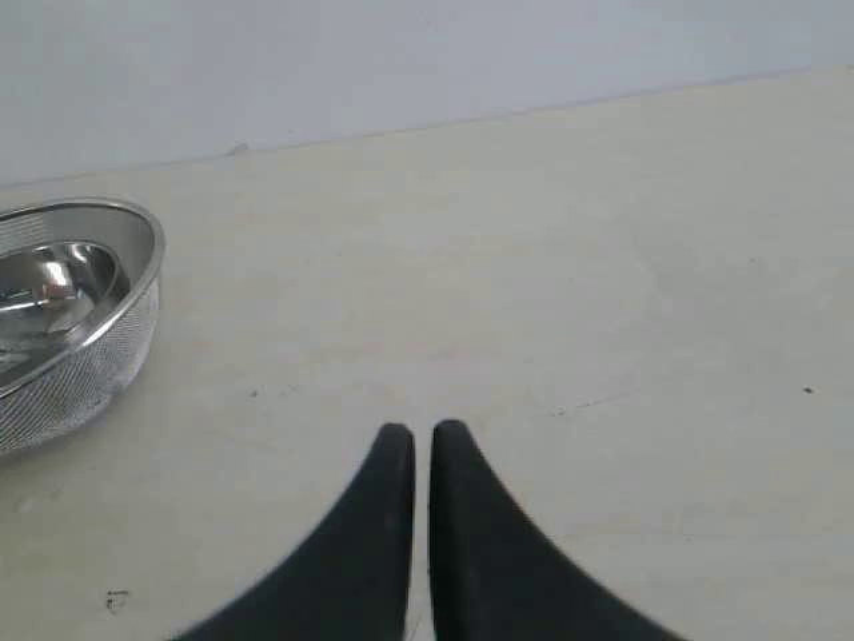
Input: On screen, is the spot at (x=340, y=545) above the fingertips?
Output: No.
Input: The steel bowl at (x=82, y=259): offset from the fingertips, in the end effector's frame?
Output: Left by 8.2 inches, down by 2.1 inches, forward by 11.5 inches.
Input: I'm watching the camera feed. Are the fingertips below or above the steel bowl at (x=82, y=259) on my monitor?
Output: Below.
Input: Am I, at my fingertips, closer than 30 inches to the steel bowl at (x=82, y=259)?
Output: Yes.
